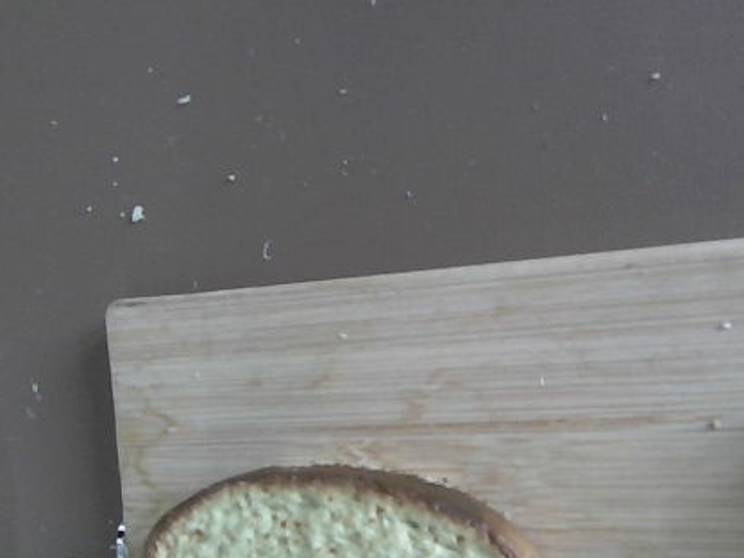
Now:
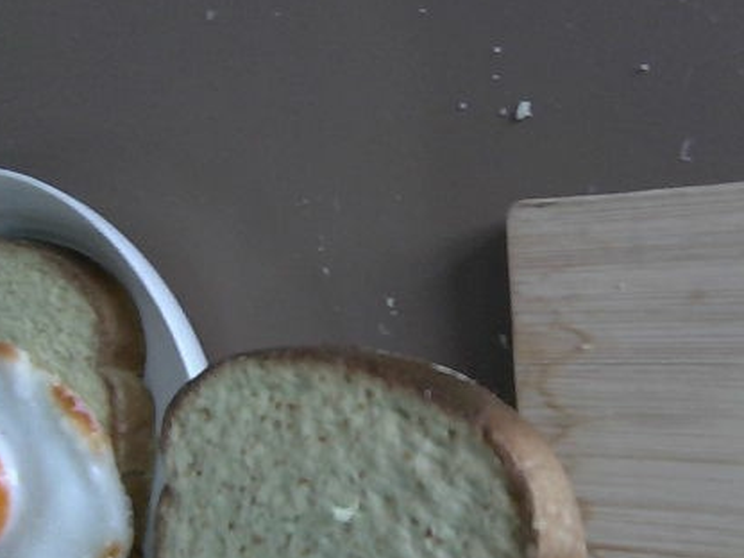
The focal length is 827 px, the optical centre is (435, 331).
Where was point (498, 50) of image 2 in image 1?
[115, 160]
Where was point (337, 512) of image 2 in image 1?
moved
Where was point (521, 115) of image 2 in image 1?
[136, 218]
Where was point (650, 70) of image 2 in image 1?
[236, 180]
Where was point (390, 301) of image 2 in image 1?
[35, 387]
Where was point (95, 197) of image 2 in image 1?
out of view
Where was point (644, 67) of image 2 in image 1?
[232, 177]
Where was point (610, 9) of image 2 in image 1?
[203, 127]
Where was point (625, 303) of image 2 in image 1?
[200, 390]
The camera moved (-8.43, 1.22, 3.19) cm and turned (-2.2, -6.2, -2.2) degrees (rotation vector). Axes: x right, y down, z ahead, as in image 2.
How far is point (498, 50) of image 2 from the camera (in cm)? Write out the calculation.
Same point in image 1: (115, 160)
Lens distortion: small
Corrected for the turn = (115, 160) rotated by (2.2, 6.2, 2.2) degrees = (219, 123)
Shift in x = 219 - 498 = -279 px
Pixels from centre = 219 - 435 = -216 px
Depth = (focal length * move right - pixels from centre * move ahead) / shift = (827 * (-8.43) - (-216) * 3.19) / (-279) = (-6971.61 - (-689.04)) / (-279) = -6282.57 / (-279) = 22.5 cm
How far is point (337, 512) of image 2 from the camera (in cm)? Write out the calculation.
Same point in image 1: it moved, so can't triangulate
Depth: about 15.0 cm
